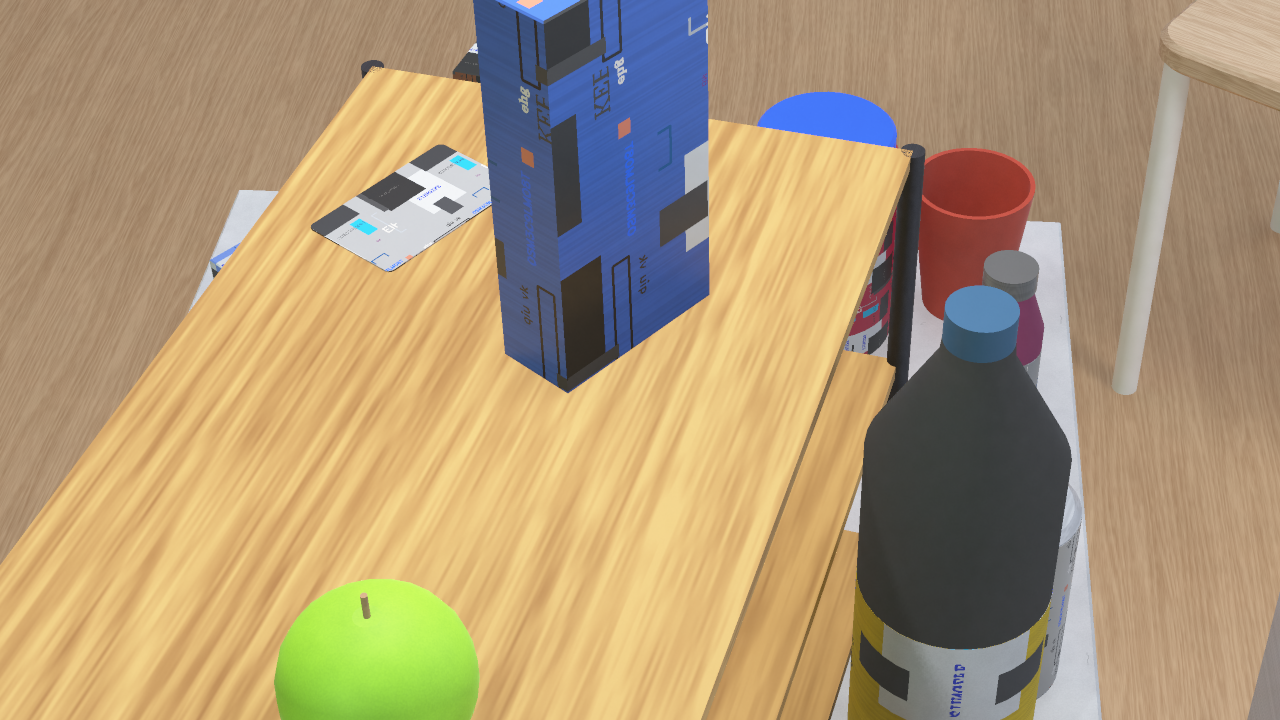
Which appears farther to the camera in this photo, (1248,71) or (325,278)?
(1248,71)

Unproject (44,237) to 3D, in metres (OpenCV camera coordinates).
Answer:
(-0.751, -0.154, 2.626)

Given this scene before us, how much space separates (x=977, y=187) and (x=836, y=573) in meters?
0.30

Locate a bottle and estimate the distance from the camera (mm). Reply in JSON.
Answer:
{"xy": [958, 530], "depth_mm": 860}

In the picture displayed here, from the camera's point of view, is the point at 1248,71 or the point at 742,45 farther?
the point at 742,45

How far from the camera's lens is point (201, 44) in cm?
296.1

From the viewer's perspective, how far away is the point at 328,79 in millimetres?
2884

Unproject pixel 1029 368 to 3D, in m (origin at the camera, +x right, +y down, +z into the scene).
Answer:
(0.218, 0.005, 1.165)

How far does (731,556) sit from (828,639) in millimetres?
330

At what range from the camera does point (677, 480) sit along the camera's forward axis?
0.82 metres

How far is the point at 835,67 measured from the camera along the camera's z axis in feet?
9.43

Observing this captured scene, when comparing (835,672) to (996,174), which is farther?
(996,174)

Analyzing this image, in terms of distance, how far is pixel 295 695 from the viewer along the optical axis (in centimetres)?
68.5

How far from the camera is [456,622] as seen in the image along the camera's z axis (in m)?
0.70

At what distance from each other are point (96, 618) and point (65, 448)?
1611mm

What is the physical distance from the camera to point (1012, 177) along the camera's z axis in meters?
1.29

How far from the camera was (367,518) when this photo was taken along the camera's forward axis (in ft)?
2.67

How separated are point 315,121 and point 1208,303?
118.9 centimetres
